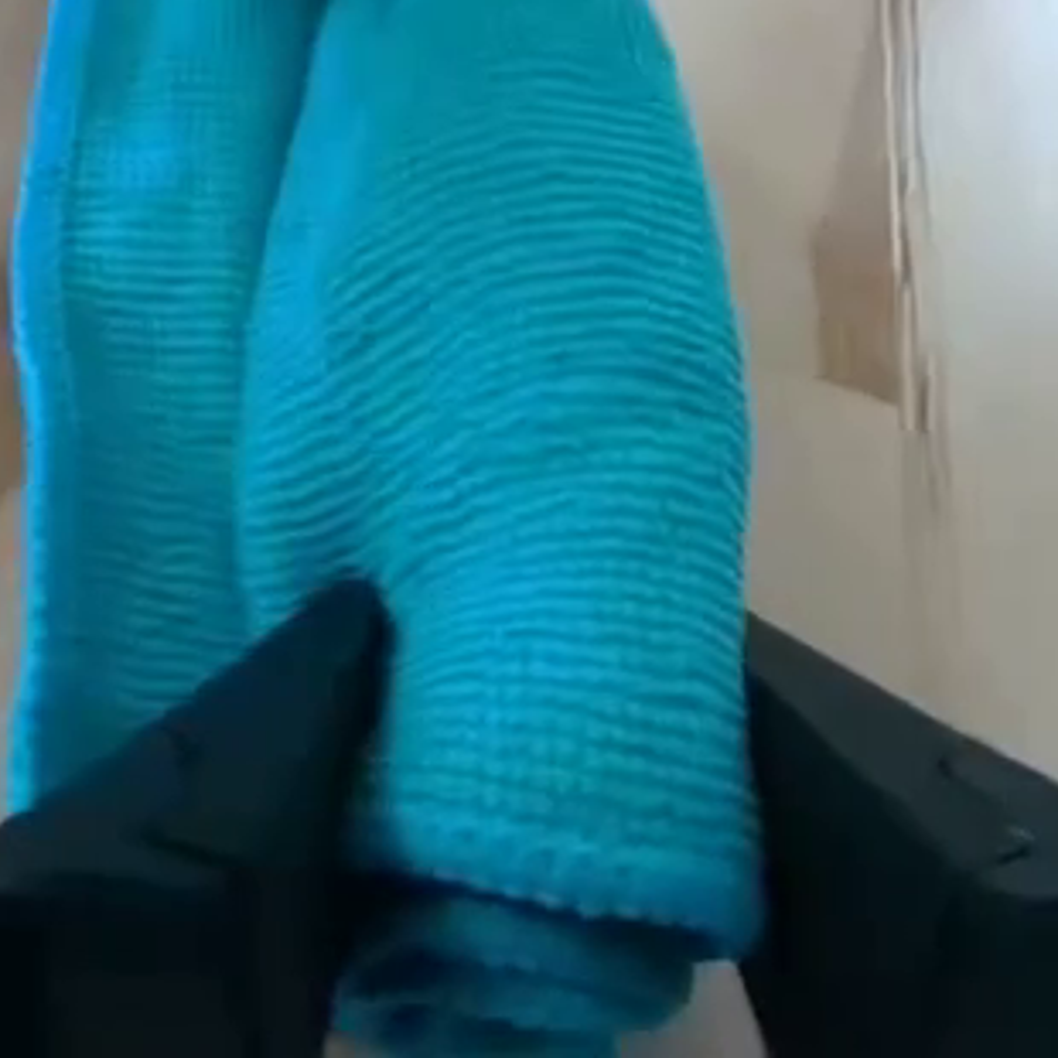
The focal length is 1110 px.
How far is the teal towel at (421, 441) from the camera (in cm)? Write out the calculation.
Actual span ≈ 6.7 cm
Opposite edges: (32, 441), (745, 441)
Span in the image = 745 − 32 = 713 px
Distance from the camera = focal length × actual span ÷ span in the image = 1110 × 6.7 ÷ 713 = 10.4 cm
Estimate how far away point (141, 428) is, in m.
0.109
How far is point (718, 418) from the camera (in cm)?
9.5
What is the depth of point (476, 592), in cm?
8.8
